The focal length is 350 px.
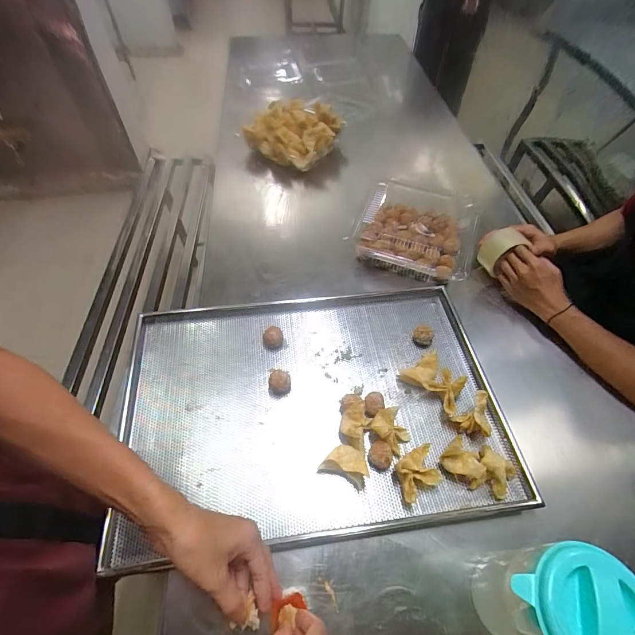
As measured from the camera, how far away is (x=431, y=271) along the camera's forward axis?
71.6 cm

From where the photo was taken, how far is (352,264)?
802 millimetres

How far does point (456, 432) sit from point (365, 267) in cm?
39.9

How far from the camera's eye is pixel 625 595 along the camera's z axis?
323 millimetres

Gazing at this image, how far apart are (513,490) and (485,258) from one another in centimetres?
46.0

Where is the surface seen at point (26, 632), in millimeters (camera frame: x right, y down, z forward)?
(-265, 287, 317)

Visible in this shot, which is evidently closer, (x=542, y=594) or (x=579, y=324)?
(x=542, y=594)

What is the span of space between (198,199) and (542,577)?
4.940ft

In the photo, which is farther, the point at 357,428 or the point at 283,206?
the point at 283,206

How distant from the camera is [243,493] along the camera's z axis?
52.1 centimetres

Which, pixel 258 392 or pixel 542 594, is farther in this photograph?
pixel 258 392

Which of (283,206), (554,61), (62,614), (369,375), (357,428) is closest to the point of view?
(62,614)

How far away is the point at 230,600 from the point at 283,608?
119 millimetres

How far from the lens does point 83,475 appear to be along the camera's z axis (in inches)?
13.94

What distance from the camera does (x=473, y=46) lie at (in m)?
2.045

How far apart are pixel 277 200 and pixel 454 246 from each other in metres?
0.478

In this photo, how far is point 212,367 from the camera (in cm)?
64.1

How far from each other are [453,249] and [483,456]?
0.458 metres

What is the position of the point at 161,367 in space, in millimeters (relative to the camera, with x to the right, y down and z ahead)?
(-285, 92, 637)

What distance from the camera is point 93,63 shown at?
1.932 metres

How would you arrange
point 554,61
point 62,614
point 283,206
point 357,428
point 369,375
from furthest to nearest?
point 554,61, point 283,206, point 369,375, point 357,428, point 62,614

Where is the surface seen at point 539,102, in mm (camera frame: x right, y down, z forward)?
(1308, -1264, 2051)

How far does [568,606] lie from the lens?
1.055 ft
